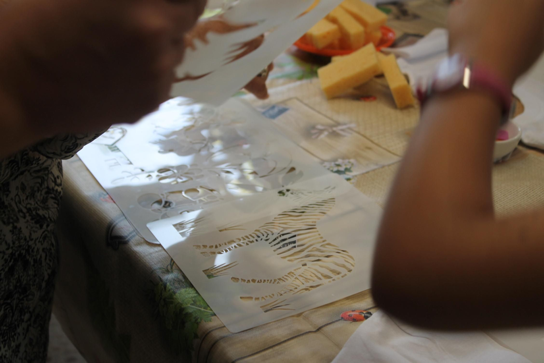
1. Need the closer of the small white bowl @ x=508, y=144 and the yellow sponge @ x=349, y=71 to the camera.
the small white bowl
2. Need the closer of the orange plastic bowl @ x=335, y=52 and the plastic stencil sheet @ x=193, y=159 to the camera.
the plastic stencil sheet
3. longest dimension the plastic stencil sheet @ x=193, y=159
10.8 inches
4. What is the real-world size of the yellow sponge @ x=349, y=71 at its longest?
3.8 inches
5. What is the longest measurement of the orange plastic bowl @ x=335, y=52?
6.5 inches
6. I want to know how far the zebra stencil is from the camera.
30.8 inches
